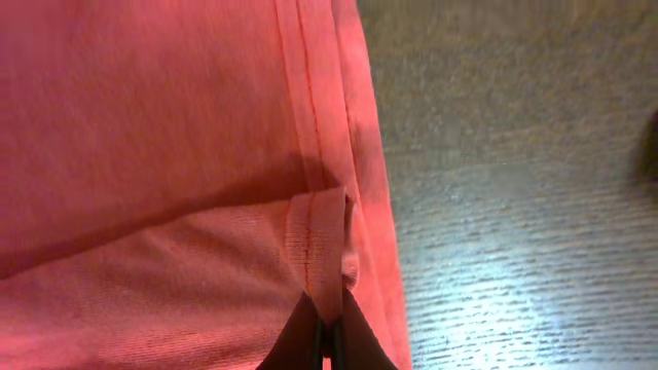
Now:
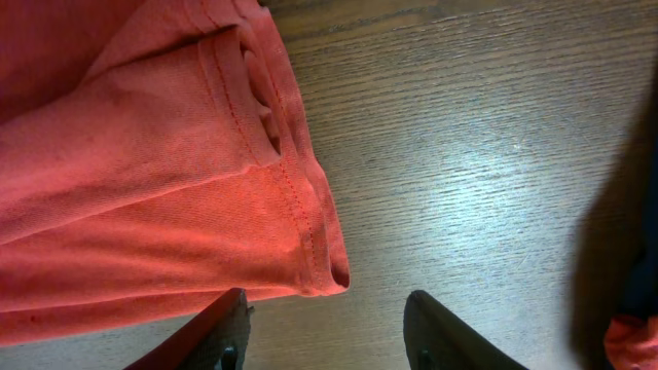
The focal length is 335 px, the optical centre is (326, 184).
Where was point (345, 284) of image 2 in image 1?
out of view
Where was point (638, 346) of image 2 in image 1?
out of view
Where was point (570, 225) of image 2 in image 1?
out of view
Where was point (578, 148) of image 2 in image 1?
out of view
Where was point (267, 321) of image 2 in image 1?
out of view
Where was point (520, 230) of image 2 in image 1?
out of view
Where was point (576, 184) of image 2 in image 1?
out of view
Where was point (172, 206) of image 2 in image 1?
out of view
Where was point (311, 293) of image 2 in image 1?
out of view
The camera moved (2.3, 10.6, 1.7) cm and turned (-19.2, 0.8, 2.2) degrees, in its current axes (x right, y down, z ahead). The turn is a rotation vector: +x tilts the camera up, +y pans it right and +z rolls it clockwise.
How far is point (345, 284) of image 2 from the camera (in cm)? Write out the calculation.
In image 1: out of view, so can't triangulate
Depth ≈ 17.5 cm
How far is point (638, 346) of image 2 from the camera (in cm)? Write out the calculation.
In image 1: out of view, so can't triangulate
Depth ≈ 16.8 cm
